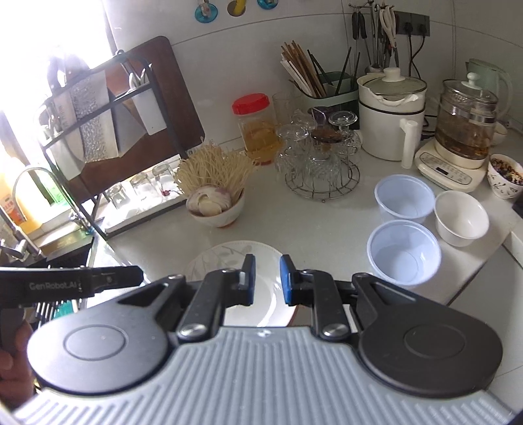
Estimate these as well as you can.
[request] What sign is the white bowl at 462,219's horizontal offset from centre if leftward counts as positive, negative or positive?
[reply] Negative.
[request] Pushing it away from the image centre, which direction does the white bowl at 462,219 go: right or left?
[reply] Right.
